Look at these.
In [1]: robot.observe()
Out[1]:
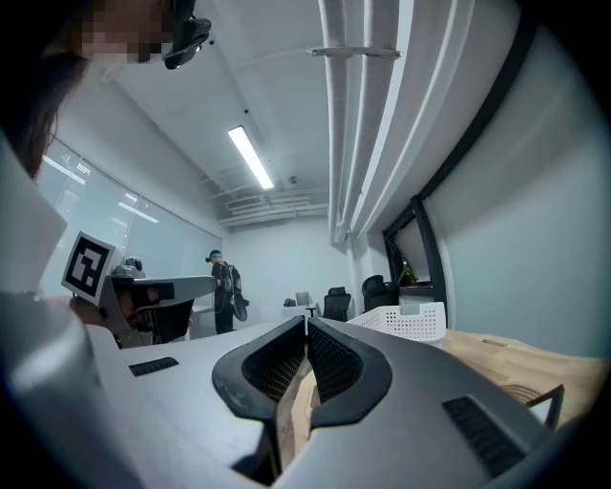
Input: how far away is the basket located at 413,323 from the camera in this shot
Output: 1.4ft.
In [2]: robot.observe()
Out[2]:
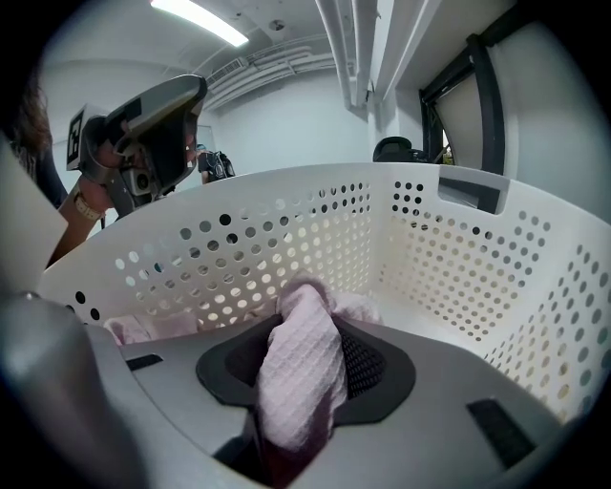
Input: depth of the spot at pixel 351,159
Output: 7.3ft.
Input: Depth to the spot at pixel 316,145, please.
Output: 7.4ft.
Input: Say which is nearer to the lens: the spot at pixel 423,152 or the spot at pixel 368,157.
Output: The spot at pixel 423,152.
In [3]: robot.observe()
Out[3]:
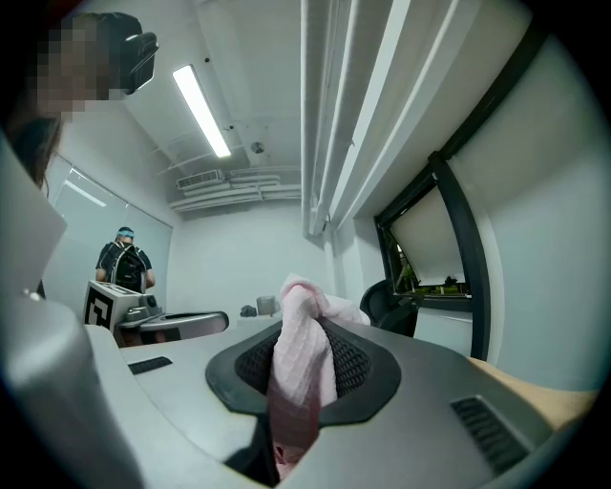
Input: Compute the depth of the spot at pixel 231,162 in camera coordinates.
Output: 7.5ft.
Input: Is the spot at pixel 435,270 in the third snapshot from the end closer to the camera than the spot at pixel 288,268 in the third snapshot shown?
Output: Yes.
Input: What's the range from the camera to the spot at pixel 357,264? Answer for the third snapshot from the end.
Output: 9.0ft.
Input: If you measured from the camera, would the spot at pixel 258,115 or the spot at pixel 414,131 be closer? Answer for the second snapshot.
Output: The spot at pixel 414,131.
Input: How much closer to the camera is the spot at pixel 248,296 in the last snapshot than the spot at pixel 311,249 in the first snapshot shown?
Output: 3.3ft.
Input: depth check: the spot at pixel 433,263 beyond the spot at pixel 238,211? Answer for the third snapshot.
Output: No.
